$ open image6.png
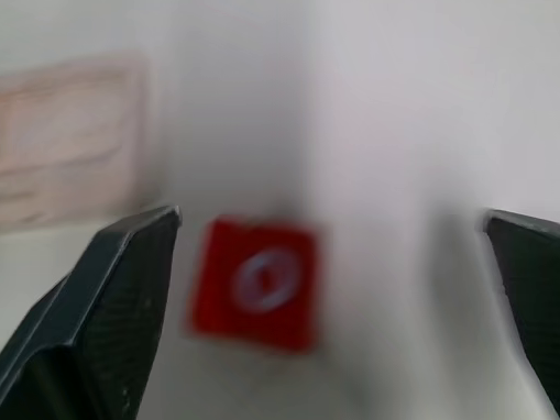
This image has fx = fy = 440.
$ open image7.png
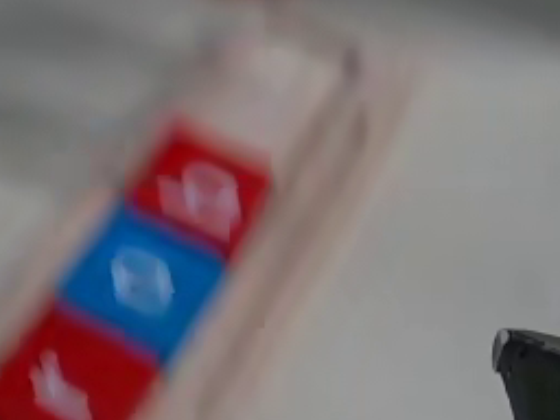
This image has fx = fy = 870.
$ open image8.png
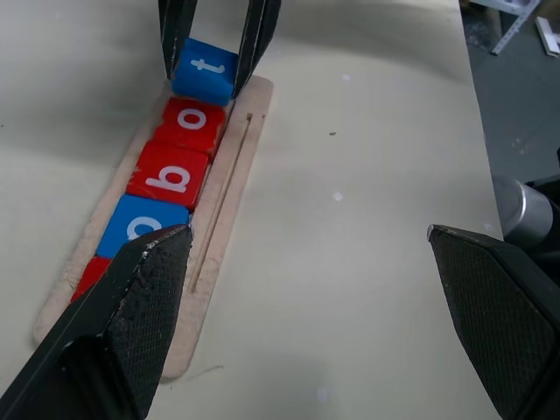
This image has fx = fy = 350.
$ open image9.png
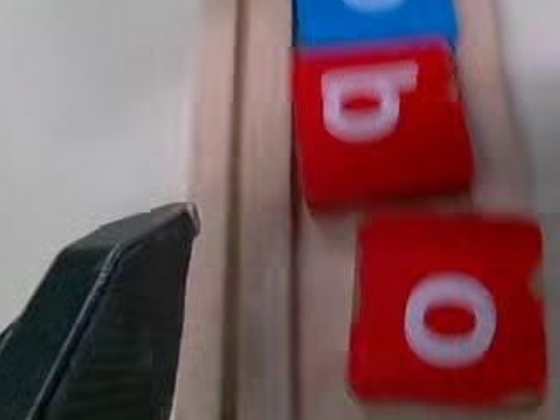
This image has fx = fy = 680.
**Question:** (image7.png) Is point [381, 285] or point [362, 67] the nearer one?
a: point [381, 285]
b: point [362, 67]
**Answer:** a

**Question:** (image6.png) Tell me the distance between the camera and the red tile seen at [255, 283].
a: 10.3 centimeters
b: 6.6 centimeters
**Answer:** a

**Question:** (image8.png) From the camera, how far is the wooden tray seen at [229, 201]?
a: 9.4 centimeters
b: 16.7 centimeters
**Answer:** b

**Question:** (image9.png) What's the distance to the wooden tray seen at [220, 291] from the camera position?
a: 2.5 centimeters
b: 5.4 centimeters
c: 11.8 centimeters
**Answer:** c

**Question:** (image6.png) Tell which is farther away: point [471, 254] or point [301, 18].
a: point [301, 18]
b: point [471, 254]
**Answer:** a

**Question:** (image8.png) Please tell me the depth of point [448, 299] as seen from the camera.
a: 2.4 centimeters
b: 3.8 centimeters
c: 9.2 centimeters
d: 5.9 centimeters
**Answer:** c

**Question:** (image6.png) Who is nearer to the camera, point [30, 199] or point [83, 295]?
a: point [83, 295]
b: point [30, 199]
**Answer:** a

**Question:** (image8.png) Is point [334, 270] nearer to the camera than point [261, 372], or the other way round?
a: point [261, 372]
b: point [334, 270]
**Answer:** a

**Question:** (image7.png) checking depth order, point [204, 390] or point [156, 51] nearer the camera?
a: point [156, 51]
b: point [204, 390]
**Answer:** b

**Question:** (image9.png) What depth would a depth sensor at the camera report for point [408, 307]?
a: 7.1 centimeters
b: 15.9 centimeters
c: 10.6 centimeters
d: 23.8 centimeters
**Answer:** c

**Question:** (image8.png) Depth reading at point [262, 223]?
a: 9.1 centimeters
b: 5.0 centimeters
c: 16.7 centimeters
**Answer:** c

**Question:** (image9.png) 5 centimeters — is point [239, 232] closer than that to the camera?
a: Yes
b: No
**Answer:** b

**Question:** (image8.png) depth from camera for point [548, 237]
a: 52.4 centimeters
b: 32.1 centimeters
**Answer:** b

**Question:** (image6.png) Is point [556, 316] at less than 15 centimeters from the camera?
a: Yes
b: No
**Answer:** a

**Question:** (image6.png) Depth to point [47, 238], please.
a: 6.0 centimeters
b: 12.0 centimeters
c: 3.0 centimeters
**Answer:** b

